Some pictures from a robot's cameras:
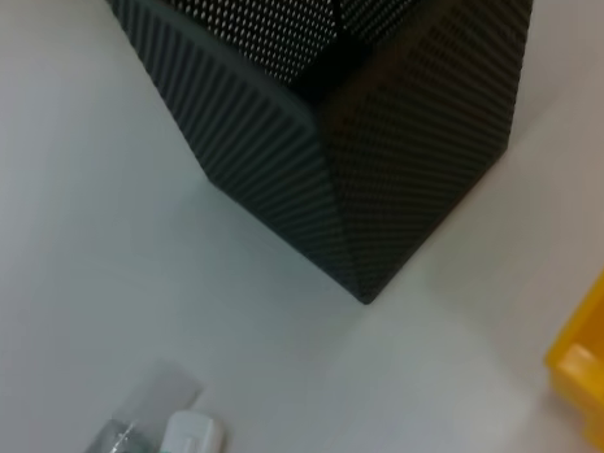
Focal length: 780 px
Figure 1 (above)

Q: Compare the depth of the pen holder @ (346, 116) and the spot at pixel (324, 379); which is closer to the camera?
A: The pen holder @ (346, 116).
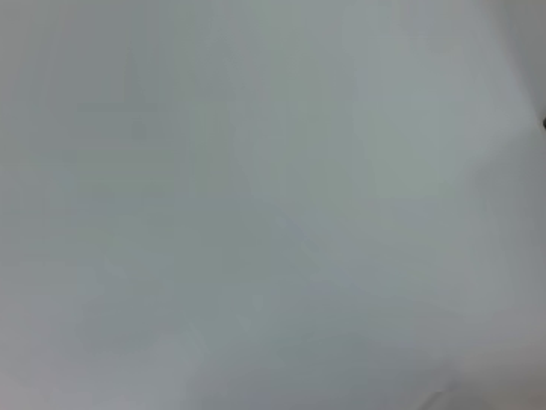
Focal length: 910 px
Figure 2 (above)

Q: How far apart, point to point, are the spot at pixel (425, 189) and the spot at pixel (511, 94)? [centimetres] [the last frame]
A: ~3.1cm.
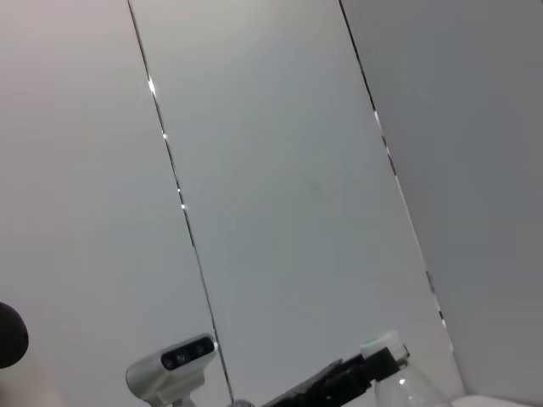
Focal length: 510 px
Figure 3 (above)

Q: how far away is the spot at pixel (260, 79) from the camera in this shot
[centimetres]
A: ~93.3cm.
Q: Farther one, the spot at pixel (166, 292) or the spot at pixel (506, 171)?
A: The spot at pixel (166, 292).
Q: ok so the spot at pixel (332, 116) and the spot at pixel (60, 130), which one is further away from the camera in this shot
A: The spot at pixel (332, 116).
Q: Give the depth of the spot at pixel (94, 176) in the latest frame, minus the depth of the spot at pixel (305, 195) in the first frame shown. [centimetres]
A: 64.3cm.
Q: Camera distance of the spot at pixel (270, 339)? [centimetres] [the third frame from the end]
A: ~23.6cm.
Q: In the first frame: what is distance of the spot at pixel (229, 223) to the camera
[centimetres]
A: ~25.4cm.
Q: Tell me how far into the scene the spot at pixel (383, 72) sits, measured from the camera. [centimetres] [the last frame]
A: ~93.8cm.
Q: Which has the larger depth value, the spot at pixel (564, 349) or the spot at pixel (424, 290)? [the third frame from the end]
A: The spot at pixel (424, 290).
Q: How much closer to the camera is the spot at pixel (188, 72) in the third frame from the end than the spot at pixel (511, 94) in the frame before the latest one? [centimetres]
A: 3.5cm.
